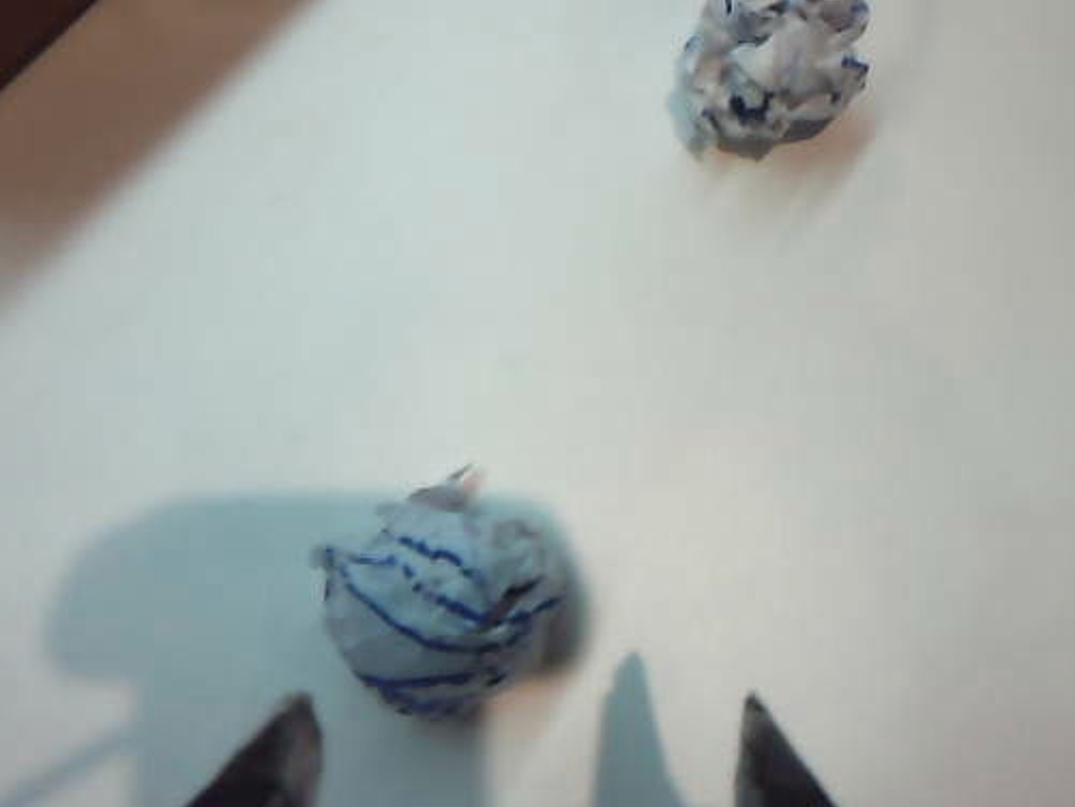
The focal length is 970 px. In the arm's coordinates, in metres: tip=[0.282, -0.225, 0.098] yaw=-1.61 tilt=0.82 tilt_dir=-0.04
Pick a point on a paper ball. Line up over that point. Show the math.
Paper ball: pixel (436, 597)
Where the gripper would land: (557, 708)
Offset right in the image ≈ -0.016 m
Offset up in the image ≈ 0.015 m
Image right, in the arm's axes = (cos(yaw), sin(yaw)) = (cos(-1.61), sin(-1.61)) = (-0.039, -0.999)
Image up, in the arm's axes = (-sin(yaw), cos(yaw)) = (0.999, -0.039)
Move = offset right × image right + offset up × image up = -0.016 × (-0.039, -0.999) + 0.015 × (0.999, -0.039) = (0.016, 0.015) m
Goal = tip + move = (0.282, -0.225) + (0.016, 0.015) = (0.298, -0.210) m
Length of the move = √(0.016² + 0.015²) = 0.022 m
Lined up before moving (within 0.02 m)? 0.022 ≥ 0.02, so no
